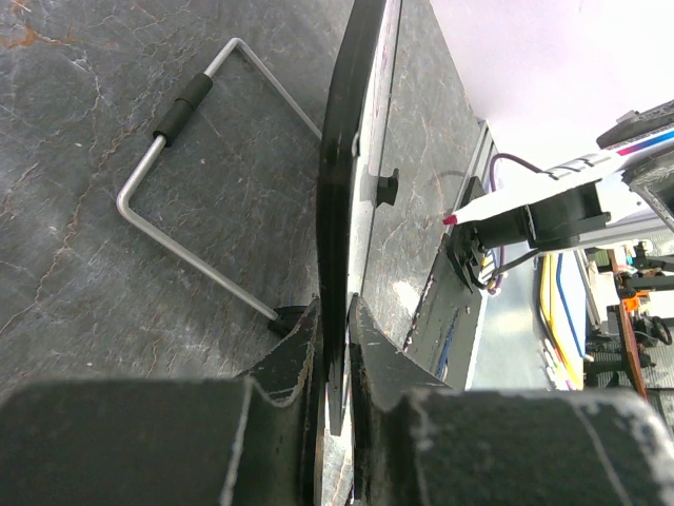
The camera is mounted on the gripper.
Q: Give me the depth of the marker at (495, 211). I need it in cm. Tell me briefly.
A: Looking through the camera, the marker at (495, 211) is about 15.4 cm away.
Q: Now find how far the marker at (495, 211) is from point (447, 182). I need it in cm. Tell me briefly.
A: The straight-line distance between point (447, 182) and the marker at (495, 211) is 39.8 cm.
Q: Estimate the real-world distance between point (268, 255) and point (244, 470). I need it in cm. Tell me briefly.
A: Taking depth into account, point (268, 255) and point (244, 470) are 21.9 cm apart.
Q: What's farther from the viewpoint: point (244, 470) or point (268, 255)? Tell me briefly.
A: Between point (244, 470) and point (268, 255), the object deeper in the scene is point (268, 255).
